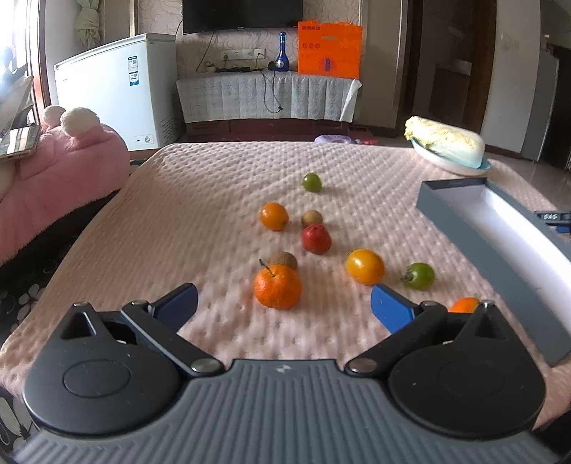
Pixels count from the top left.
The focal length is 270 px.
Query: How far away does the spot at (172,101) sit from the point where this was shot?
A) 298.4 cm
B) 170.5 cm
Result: B)
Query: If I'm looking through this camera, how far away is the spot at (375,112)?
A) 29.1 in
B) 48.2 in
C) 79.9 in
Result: C)
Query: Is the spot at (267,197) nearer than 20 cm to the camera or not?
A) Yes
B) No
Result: B)
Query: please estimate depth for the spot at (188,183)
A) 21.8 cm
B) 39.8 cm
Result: B)
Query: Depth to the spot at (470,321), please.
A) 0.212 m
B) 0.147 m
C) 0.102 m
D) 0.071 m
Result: D)
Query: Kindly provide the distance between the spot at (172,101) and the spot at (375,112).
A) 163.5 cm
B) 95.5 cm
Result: A)
